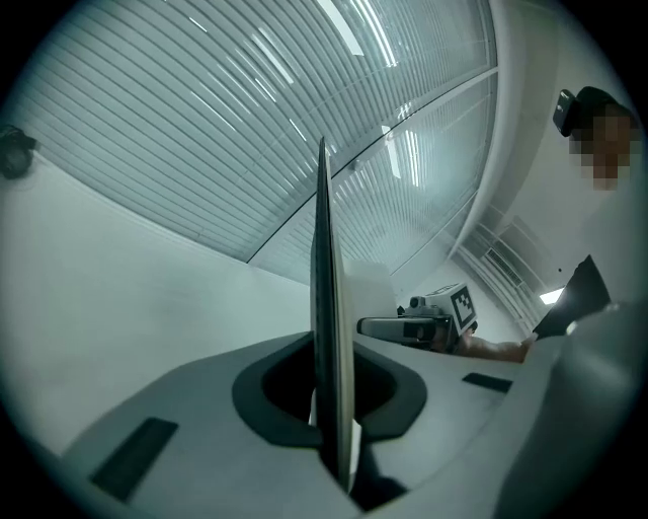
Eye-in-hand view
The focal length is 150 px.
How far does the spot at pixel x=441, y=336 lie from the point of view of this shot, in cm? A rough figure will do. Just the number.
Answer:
17
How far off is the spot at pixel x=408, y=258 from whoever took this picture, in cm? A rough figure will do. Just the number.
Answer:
149
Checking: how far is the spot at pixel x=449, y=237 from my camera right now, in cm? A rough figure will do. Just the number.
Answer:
186
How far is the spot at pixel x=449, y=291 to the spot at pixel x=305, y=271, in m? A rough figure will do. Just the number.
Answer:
0.53
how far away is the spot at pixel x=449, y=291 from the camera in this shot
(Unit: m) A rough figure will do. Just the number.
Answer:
0.19
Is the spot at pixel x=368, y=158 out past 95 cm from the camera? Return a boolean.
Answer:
False
